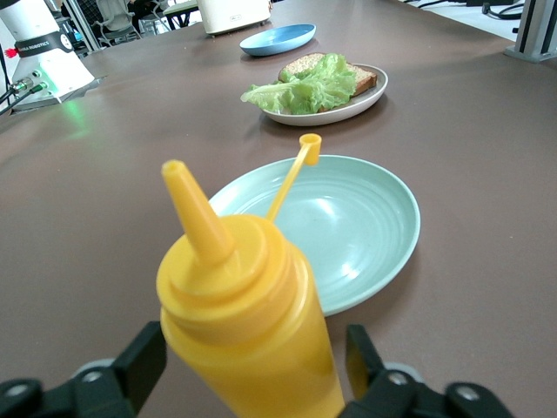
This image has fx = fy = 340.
(1) If the camera faces along -z, as in OpenGL, which would have the smaller z coordinate, the lettuce or the yellow squeeze bottle at [242, 320]?
Solution: The lettuce
(2) If you read the image row by row starting at the bottom edge, which of the lettuce or the yellow squeeze bottle at [242, 320] comes up first?
Solution: The yellow squeeze bottle
